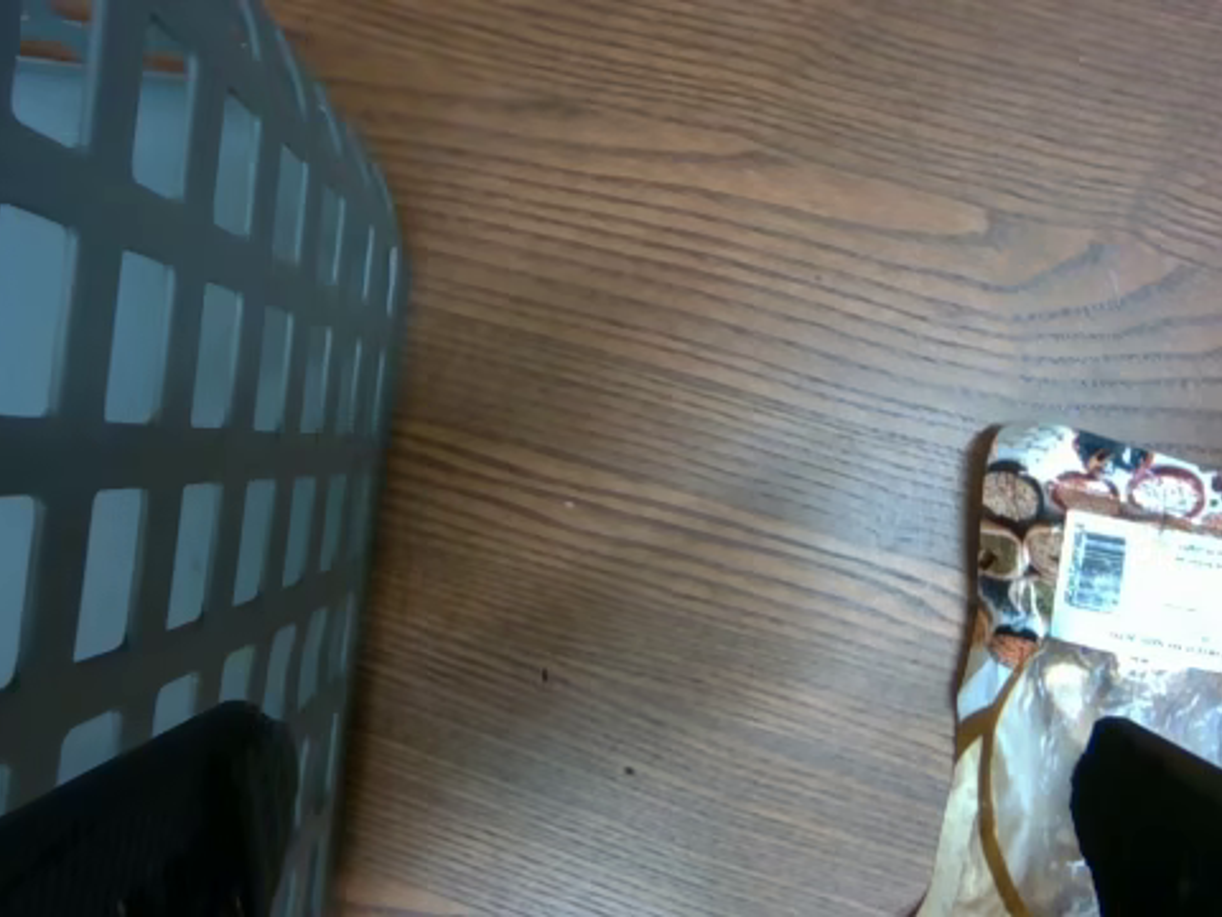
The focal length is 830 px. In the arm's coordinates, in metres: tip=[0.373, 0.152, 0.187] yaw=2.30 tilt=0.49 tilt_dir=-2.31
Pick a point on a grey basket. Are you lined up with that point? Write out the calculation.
Grey basket: pixel (131, 268)
Spot straight below the gripper: (701, 575)
Gap right in the picture ≈ -0.084 m
Gap up in the picture ≈ 0.063 m
Picture right, in the arm's axes = (cos(yaw), sin(yaw)) = (cos(2.30), sin(2.30)) = (-0.666, 0.746)
Picture up, in the arm's axes = (-sin(yaw), cos(yaw)) = (-0.746, -0.666)
Move = gap right × picture right + gap up × picture up = -0.084 × (-0.666, 0.746) + 0.063 × (-0.746, -0.666) = (0.009, -0.105) m
Target = tip + move = (0.373, 0.152) + (0.009, -0.105) = (0.382, 0.047) m
Length of the move = √(0.009² + (-0.105)²) = 0.105 m
Lined up (within 0.02 m)? 0.105 ≥ 0.02, so no
